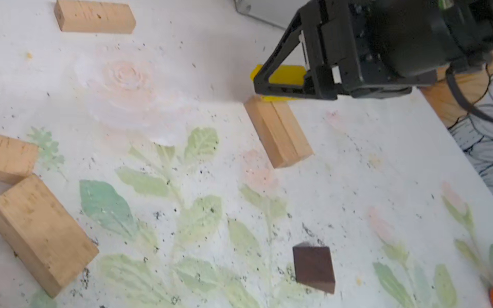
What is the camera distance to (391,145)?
0.540 metres

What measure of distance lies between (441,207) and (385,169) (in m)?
0.093

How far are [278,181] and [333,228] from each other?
6.8 cm

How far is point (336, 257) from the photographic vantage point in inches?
14.10

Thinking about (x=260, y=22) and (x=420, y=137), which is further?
(x=420, y=137)

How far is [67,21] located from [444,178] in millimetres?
532

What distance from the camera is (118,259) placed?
0.724ft

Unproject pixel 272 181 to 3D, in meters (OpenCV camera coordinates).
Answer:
(0.020, 0.024, 0.356)

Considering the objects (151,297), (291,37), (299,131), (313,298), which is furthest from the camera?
(299,131)

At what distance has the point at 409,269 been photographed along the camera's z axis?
418 millimetres

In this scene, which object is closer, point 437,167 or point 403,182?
point 403,182

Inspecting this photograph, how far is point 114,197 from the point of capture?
0.785 feet

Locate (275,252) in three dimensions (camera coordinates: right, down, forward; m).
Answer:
(0.020, 0.078, 0.313)

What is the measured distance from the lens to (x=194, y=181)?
295 millimetres

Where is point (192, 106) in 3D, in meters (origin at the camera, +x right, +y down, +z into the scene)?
(-0.055, -0.044, 0.340)

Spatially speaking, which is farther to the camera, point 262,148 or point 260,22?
point 260,22

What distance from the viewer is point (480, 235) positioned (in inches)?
21.59

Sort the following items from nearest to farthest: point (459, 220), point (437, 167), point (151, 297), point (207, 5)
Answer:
1. point (151, 297)
2. point (207, 5)
3. point (459, 220)
4. point (437, 167)

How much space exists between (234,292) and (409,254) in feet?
0.791

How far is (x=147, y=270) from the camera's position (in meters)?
0.230

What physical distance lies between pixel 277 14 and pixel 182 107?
243 mm

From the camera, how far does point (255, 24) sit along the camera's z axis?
0.499 m

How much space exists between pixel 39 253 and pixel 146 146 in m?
0.132
